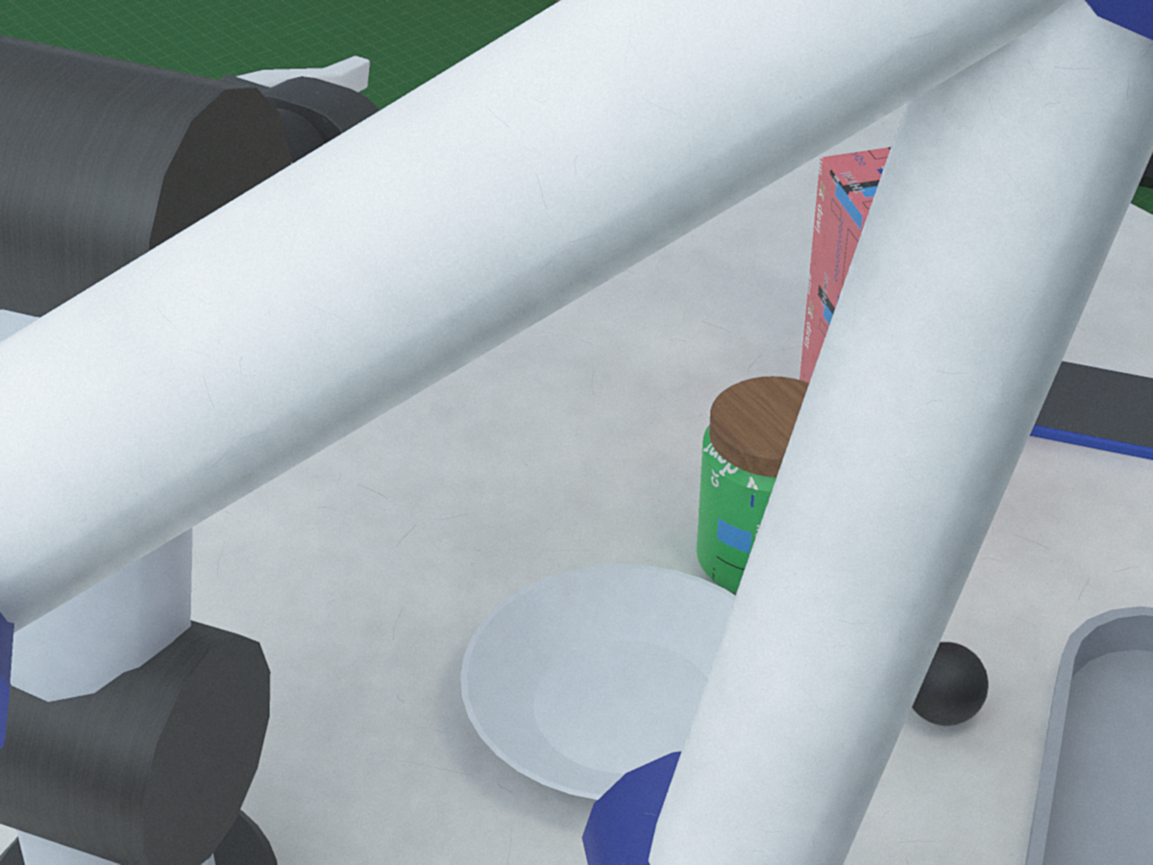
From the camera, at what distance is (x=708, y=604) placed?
0.995m

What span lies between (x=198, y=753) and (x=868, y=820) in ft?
1.066

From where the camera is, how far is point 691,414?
1.147 metres

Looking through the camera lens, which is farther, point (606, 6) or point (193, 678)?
point (193, 678)

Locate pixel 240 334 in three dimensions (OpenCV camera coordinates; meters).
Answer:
(-0.071, -0.021, 0.424)

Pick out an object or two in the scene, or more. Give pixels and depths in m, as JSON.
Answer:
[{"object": "ball", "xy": [952, 686], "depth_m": 0.932}]

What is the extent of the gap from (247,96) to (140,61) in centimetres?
216.9

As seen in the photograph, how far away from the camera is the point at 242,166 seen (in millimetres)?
670

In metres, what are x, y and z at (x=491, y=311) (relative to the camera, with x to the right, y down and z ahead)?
(-0.018, -0.026, 0.432)

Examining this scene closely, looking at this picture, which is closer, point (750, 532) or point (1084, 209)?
point (1084, 209)

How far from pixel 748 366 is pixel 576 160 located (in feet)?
2.538

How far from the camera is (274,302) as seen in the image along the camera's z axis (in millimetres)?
423

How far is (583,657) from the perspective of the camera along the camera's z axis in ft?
3.236

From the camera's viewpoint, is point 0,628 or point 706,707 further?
point 706,707

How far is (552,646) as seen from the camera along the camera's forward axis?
988 millimetres

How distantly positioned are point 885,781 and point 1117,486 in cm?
26.4

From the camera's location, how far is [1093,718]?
3.142 ft

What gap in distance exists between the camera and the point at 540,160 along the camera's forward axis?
41.7 centimetres
